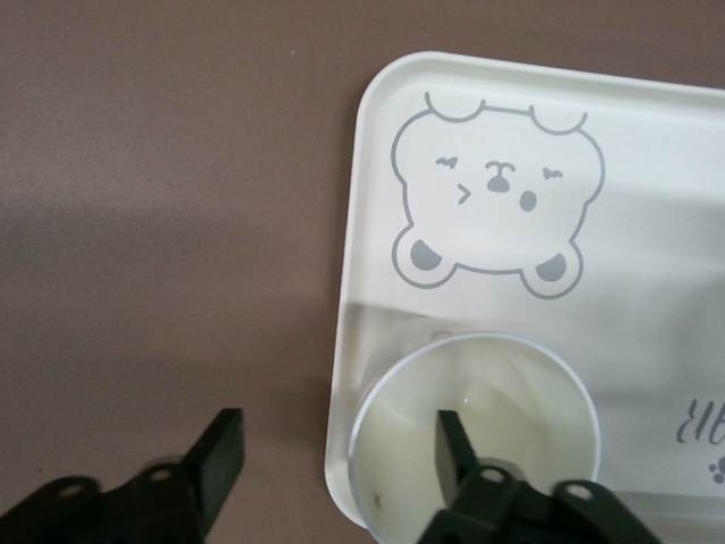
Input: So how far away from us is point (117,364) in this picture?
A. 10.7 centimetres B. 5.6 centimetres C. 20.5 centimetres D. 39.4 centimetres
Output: C
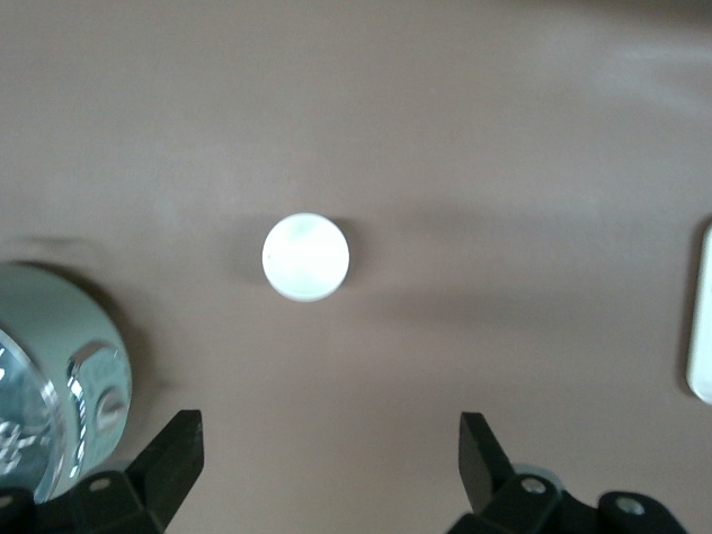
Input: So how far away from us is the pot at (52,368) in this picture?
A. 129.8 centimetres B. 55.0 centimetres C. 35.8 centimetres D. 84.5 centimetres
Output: C
